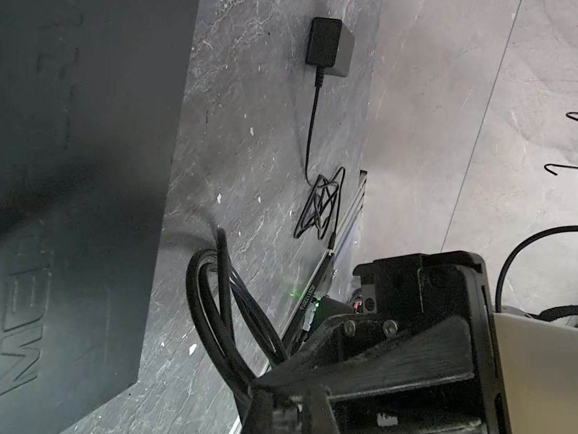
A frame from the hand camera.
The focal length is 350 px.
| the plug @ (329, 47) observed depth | 28.5cm |
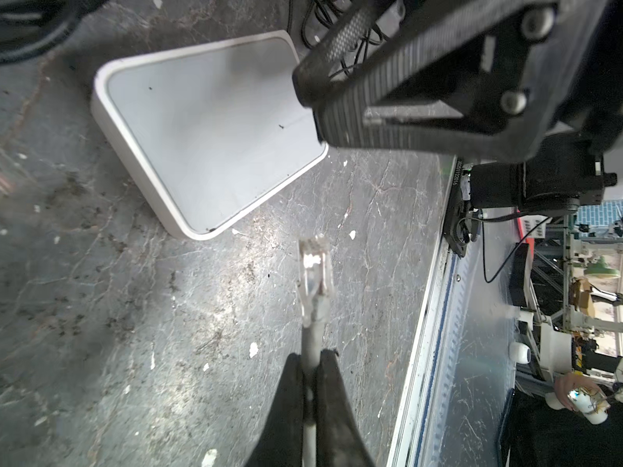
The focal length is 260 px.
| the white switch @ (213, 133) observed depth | 11.4cm |
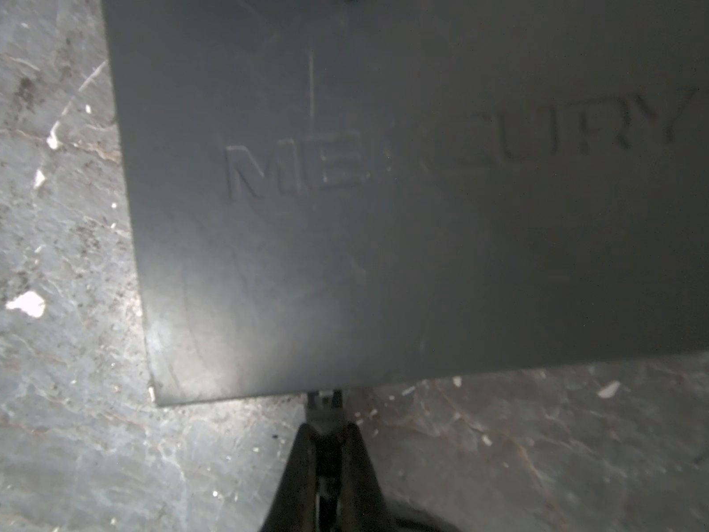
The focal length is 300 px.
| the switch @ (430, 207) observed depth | 7.0cm |
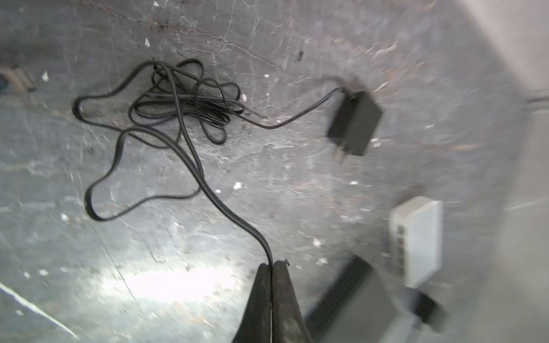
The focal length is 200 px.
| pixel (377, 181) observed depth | 25.6cm |
